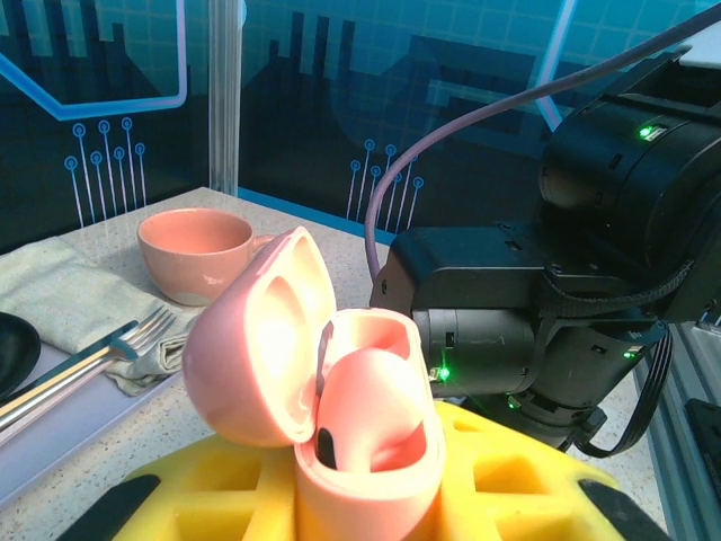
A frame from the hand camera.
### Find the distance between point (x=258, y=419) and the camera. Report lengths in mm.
62 mm.

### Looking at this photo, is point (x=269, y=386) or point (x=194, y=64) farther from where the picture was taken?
Point (x=194, y=64).

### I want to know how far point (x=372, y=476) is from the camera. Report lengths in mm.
63 mm.

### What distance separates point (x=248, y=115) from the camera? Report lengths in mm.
768 mm.

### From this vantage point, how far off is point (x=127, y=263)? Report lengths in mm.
530 mm.

